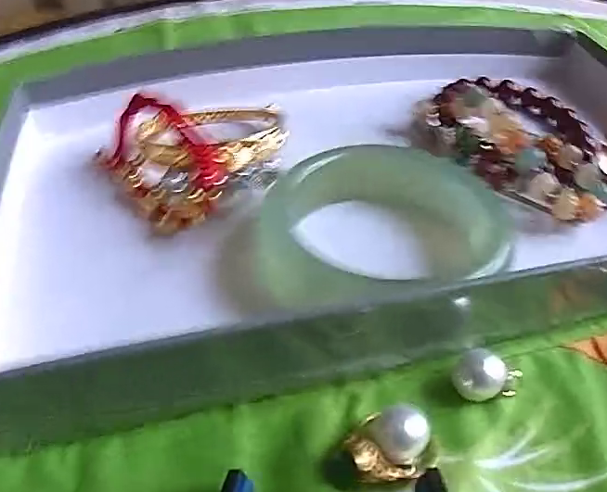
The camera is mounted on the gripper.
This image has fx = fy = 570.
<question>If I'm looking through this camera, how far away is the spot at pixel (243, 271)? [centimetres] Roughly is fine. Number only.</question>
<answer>18</answer>
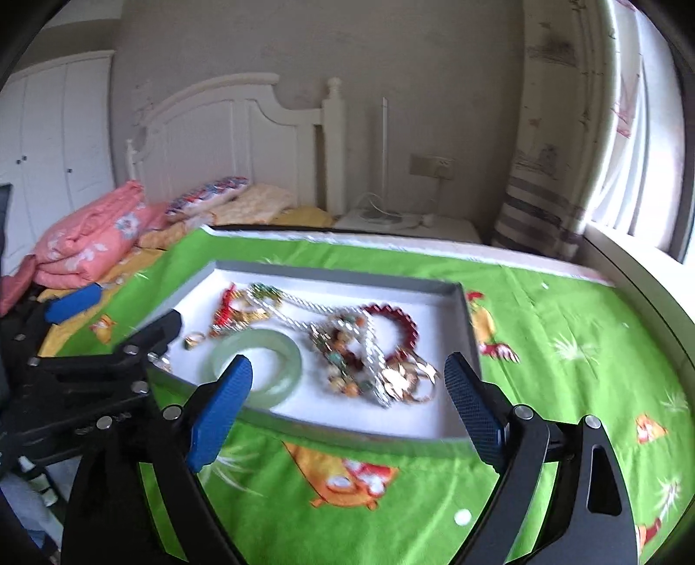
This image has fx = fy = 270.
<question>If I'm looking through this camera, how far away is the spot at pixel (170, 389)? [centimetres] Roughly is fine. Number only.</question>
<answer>17</answer>
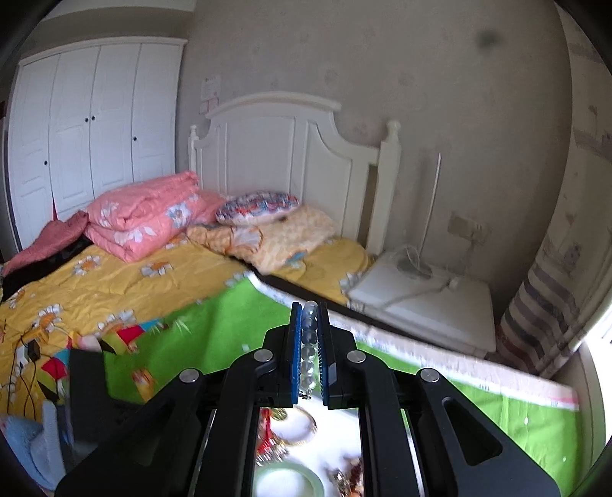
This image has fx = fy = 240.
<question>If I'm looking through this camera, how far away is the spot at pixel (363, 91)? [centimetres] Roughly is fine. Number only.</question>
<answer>83</answer>
